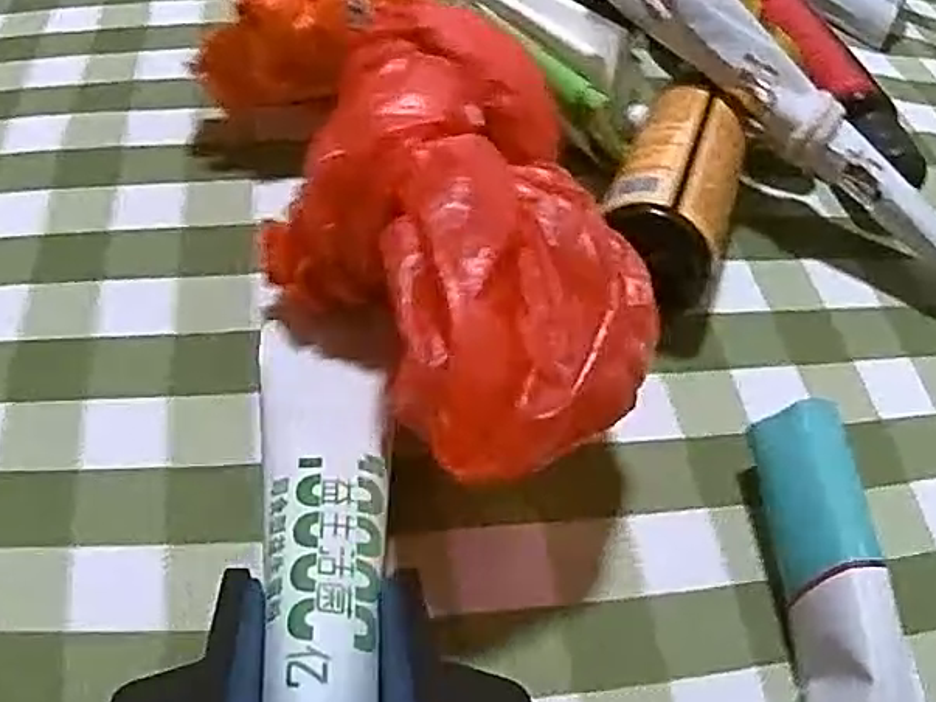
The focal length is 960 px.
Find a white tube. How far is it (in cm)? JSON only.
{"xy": [318, 606], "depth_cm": 11.2}
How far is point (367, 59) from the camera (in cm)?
14.9
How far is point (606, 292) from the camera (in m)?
0.121
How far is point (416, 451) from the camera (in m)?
0.146
